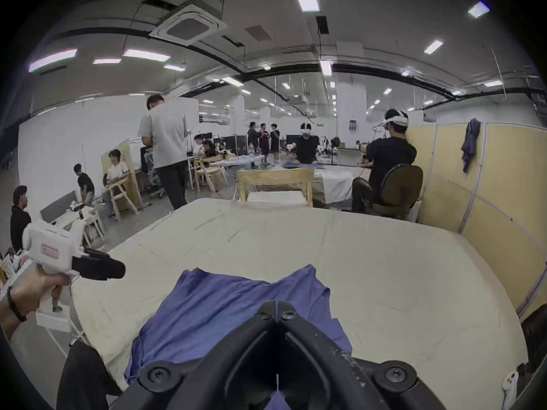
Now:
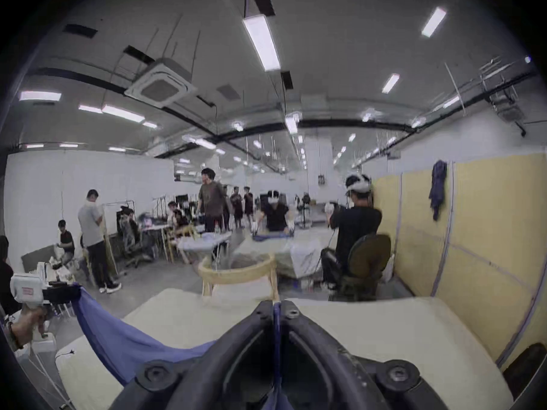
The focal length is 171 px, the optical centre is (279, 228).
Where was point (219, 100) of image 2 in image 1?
[248, 41]
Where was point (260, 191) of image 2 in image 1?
[286, 133]
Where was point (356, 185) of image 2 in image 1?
[395, 118]
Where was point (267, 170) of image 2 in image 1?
[294, 112]
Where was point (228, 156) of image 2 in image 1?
[254, 97]
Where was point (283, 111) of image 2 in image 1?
[317, 53]
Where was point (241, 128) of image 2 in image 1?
[270, 68]
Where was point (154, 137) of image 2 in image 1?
[176, 78]
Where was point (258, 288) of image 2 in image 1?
[293, 196]
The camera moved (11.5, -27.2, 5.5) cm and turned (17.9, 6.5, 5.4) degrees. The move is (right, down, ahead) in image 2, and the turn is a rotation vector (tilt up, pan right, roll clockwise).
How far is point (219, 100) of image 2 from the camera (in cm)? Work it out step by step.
Match in image 1: (248, 41)
Lens distortion: too large to triangulate
Estimated depth ≈ 531.9 cm
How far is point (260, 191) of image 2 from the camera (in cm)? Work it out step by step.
Match in image 1: (286, 133)
Lens distortion: too large to triangulate
Estimated depth ≈ 773.6 cm
